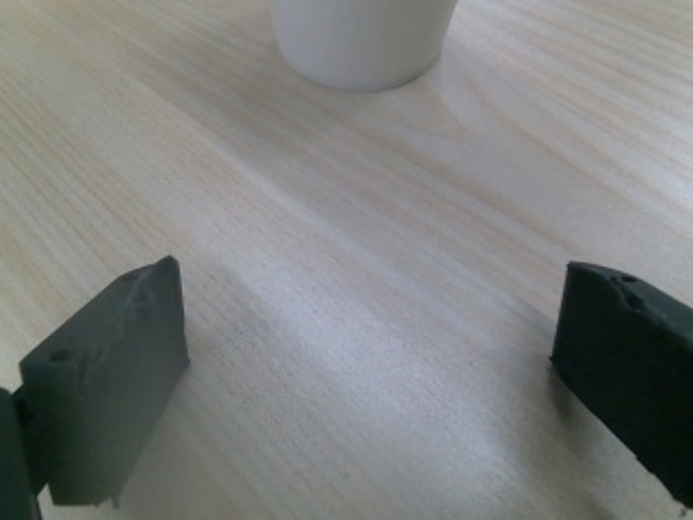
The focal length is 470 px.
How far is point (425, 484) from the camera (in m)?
0.093
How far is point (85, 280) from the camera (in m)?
0.114
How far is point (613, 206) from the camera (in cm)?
12.4
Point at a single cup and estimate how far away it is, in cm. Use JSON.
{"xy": [364, 40], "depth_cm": 12.7}
